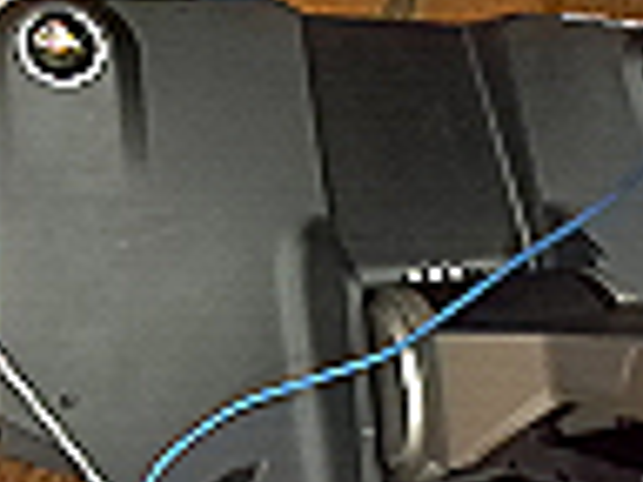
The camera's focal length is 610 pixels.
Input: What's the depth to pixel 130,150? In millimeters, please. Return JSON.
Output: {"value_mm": 412}
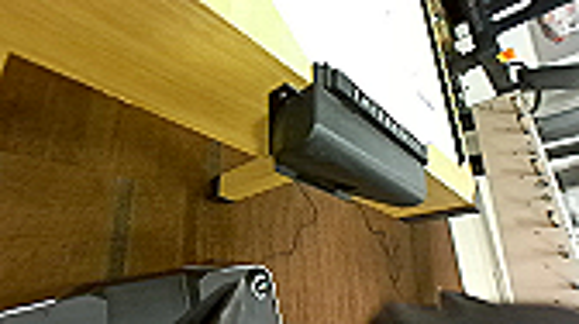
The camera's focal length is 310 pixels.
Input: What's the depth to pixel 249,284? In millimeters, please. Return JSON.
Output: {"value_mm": 806}
